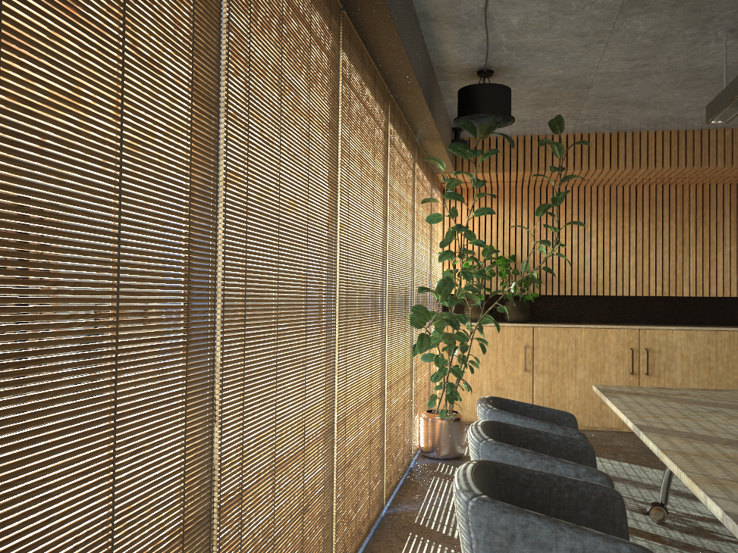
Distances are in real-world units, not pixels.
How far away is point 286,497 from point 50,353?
1598 millimetres

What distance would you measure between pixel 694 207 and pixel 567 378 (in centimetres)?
275

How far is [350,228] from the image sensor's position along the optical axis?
148 inches

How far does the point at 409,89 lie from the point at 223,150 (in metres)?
3.01

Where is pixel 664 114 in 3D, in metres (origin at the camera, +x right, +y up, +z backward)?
(3.04, 1.67, -6.91)

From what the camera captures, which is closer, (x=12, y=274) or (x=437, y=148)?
(x=12, y=274)

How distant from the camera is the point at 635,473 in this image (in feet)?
20.0

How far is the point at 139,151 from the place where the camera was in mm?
1611

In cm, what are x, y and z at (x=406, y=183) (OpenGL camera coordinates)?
(32, 80, -580)

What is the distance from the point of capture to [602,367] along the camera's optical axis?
8101 mm

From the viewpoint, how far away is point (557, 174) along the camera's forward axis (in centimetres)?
798

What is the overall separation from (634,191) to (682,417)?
566 cm

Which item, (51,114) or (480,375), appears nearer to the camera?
(51,114)

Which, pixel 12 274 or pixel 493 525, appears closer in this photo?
pixel 12 274

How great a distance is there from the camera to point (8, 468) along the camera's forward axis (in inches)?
46.8

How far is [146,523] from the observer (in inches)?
64.8

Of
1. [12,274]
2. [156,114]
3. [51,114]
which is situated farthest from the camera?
[156,114]

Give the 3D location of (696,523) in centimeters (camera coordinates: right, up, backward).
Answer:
(231, -174, -471)

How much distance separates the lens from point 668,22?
4.66 m

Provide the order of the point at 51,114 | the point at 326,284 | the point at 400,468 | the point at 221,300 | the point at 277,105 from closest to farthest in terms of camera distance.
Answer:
the point at 51,114 < the point at 221,300 < the point at 277,105 < the point at 326,284 < the point at 400,468

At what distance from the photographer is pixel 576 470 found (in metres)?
2.85

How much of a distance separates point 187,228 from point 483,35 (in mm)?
3749

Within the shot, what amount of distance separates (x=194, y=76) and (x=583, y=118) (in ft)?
19.8
